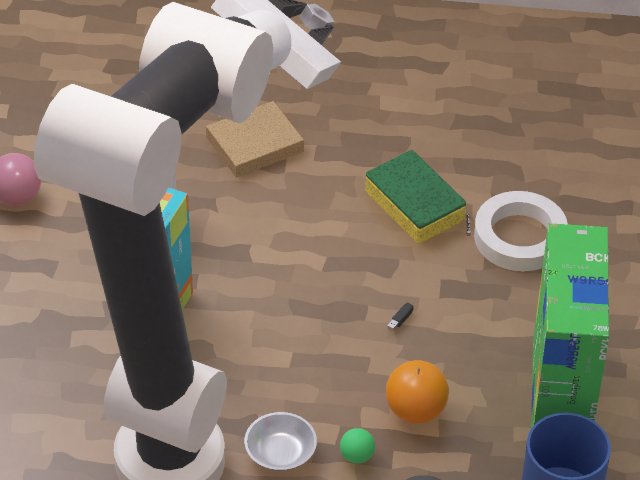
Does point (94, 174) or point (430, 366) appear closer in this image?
point (94, 174)

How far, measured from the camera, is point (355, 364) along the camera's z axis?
254.0 centimetres

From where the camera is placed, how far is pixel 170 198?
2.480 meters

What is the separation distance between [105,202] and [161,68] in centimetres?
15.0

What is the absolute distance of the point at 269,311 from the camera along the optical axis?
2595 mm

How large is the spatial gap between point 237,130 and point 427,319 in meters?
0.383

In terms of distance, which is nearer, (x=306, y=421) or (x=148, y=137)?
(x=148, y=137)

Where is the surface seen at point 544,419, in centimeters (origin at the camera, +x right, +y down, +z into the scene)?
(24.7, 19.7, 236.0)

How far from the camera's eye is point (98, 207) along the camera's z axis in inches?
78.57

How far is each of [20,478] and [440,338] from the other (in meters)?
0.526

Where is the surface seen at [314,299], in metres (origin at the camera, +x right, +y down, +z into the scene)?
(-0.007, 0.072, 2.608)

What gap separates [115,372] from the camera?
2.318 metres

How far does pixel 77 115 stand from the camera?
1.942 m

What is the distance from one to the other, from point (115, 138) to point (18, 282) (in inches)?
28.84

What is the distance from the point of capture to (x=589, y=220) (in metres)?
2.703

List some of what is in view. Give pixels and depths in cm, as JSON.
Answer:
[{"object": "plug", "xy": [401, 316], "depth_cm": 257.6}, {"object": "bowl", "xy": [280, 441], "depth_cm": 245.6}]

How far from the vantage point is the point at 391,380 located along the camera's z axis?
245.5cm

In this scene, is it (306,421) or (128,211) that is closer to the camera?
(128,211)
